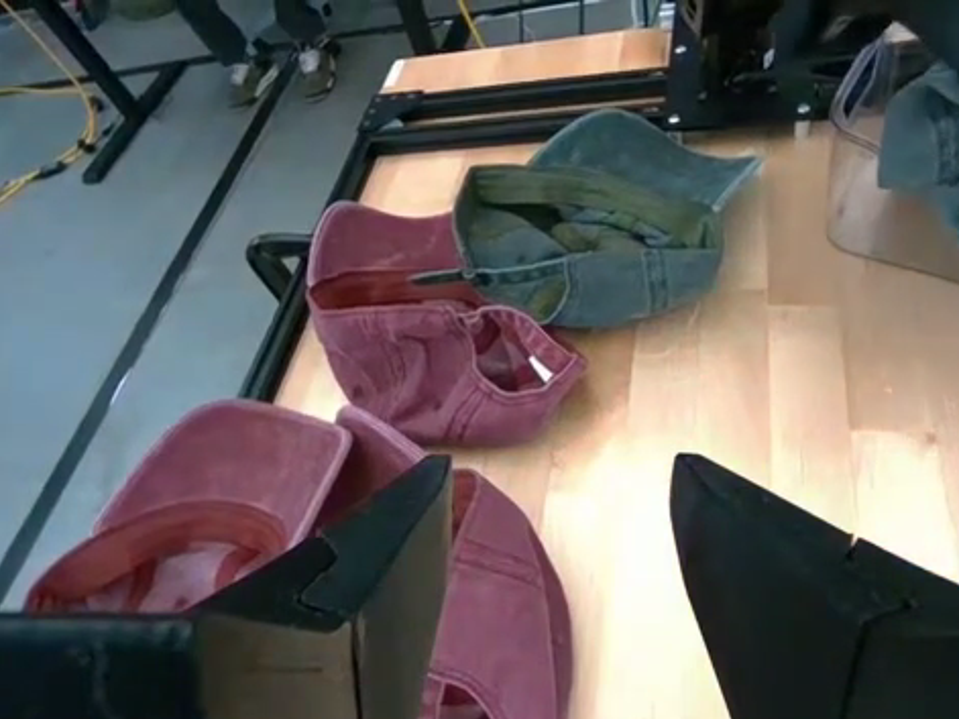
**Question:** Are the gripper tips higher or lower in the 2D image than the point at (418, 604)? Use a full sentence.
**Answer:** The gripper tips are higher in the 2D image.

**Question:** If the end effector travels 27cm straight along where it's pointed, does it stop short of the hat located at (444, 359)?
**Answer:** yep

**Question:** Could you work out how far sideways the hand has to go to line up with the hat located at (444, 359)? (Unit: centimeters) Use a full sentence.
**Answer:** Lining my fingers up with the hat located at (444, 359) takes a sideways move of 5.6cm left.

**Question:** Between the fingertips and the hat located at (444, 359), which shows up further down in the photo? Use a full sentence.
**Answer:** The fingertips are further down in the photo.

